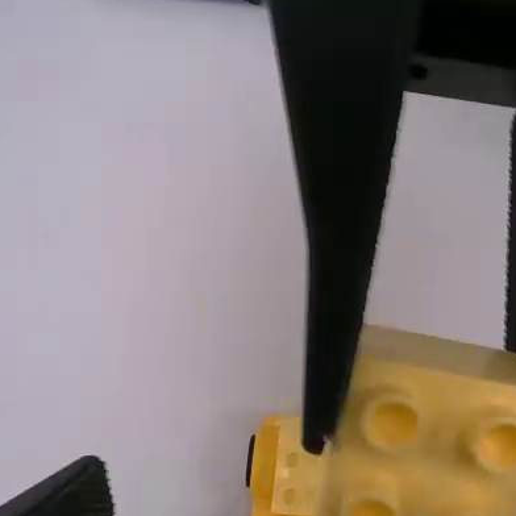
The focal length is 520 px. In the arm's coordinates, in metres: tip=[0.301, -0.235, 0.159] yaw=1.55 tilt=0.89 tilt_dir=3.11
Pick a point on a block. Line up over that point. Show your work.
Block: at (436, 448)
Going straight down, the gripper lands at: (325, 482)
Gap right in the picture ≈ 0.016 m
Gap up in the picture ≈ 0.002 m
Picture right, in the arm's axes = (cos(yaw), sin(yaw)) = (cos(1.55), sin(1.55)) = (0.021, 1.000)
Picture up, in the arm's axes = (-sin(yaw), cos(yaw)) = (-1.000, 0.021)
Move = gap right * picture right + gap up * picture up = 0.016 * (0.021, 1.000) + 0.002 * (-1.000, 0.021) = (-0.002, 0.016) m
Target = tip + move = (0.301, -0.235) + (-0.002, 0.016) = (0.299, -0.219) m
Length of the move = sqrt((-0.002)^2 + 0.016^2) = 0.016 m
Lined up already (within 0.02 m)? 0.016 < 0.02, so yes
